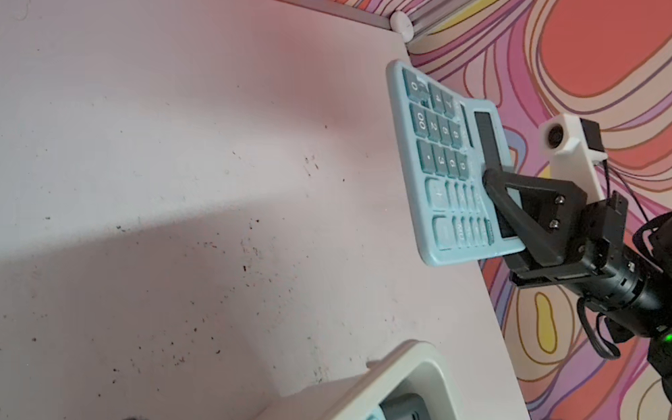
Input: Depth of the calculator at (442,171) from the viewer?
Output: 10.6in
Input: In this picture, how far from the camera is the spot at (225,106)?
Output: 16.4in
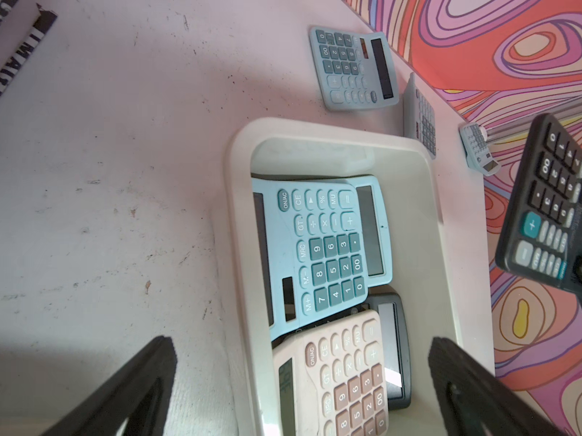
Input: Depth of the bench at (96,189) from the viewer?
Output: 8.7in
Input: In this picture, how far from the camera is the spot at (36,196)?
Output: 8.0in
